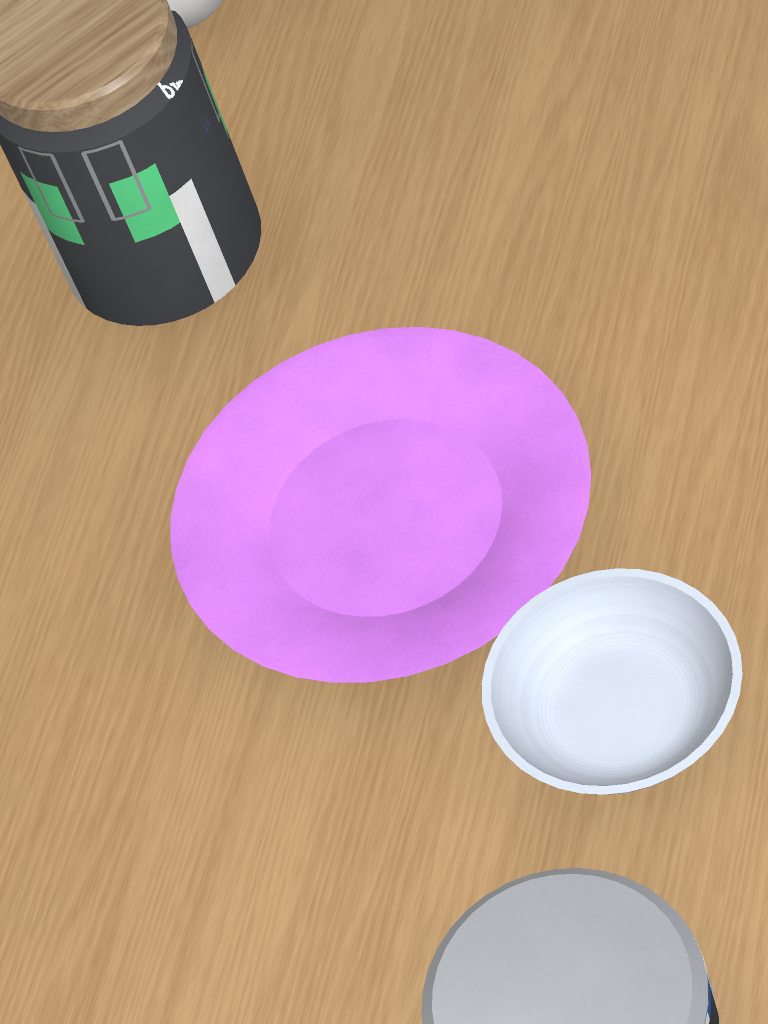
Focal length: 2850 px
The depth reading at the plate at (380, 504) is 98cm.
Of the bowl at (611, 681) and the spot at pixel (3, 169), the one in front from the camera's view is the bowl at (611, 681).
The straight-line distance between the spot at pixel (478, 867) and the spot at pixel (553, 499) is 13cm.
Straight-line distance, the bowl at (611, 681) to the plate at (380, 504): 11cm.
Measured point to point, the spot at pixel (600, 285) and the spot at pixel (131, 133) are 18cm apart.
